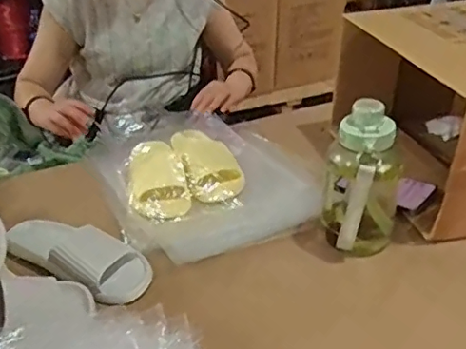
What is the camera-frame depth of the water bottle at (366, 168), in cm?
79.9
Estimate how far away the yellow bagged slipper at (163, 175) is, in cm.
99.7
